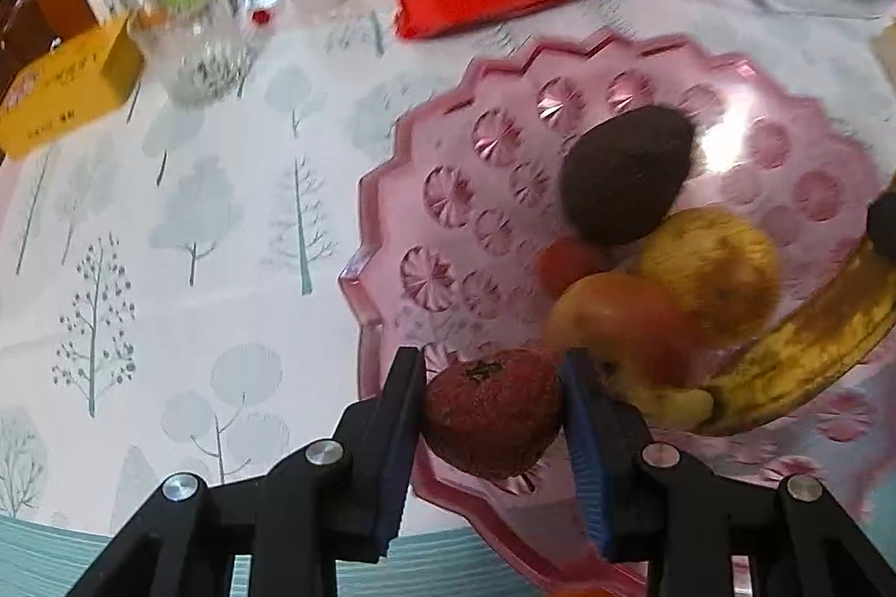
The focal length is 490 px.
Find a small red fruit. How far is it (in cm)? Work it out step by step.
Pixel: (568, 258)
Edge pixels: (539, 280), (593, 247)
Apparent size = sqrt((593 - 539)**2 + (280 - 247)**2) = 63 px
Physical size ~ 3.0 cm
Depth = focal length * physical size / apparent size = 490 * 3.0 / 63 = 23.3 cm
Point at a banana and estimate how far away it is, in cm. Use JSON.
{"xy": [748, 383], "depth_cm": 13.5}
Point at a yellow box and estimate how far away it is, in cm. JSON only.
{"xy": [98, 81], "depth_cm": 30.9}
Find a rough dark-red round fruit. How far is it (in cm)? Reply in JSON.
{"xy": [493, 413], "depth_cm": 9.6}
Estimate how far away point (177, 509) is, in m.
0.057
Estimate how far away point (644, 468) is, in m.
0.071
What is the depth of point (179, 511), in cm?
5.6
